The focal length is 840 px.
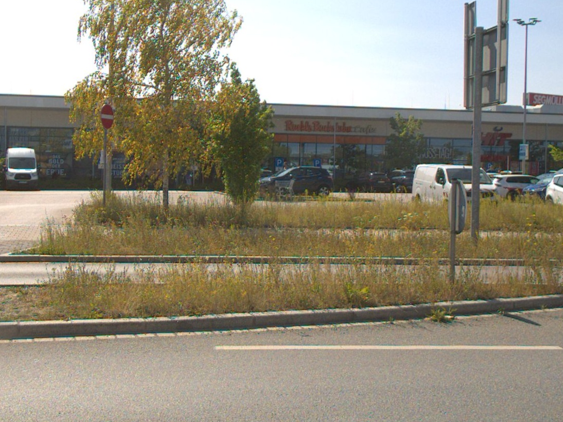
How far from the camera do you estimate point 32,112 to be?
211 feet

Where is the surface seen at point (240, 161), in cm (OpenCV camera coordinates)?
(-136, -155, 2763)

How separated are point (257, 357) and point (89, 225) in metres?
9.91

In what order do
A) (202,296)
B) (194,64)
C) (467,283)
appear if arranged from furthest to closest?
1. (194,64)
2. (467,283)
3. (202,296)

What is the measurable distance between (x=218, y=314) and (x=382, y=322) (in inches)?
64.1

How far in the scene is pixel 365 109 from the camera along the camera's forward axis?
67.8 metres

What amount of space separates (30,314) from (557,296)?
18.9ft

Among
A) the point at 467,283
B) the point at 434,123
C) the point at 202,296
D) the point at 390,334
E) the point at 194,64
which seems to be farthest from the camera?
the point at 434,123

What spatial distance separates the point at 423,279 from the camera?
29.6 feet

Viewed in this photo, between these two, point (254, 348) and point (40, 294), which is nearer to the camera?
point (254, 348)

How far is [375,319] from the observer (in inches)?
329

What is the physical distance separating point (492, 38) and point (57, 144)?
5350 cm

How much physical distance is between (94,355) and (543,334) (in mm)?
4163

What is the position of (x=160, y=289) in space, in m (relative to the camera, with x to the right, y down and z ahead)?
(-1.21, 0.75, 8.32)

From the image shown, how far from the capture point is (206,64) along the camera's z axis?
2074 cm

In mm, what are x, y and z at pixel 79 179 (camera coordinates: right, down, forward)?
(-14647, -2145, 59914)

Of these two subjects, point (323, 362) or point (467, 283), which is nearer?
point (323, 362)

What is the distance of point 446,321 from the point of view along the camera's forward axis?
841 cm

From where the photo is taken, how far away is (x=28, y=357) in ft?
21.1

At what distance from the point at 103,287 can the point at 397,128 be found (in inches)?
2365

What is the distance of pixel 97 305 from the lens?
25.8ft

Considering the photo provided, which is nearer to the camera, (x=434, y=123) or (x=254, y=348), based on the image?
(x=254, y=348)

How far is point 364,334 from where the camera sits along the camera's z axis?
7.69 metres
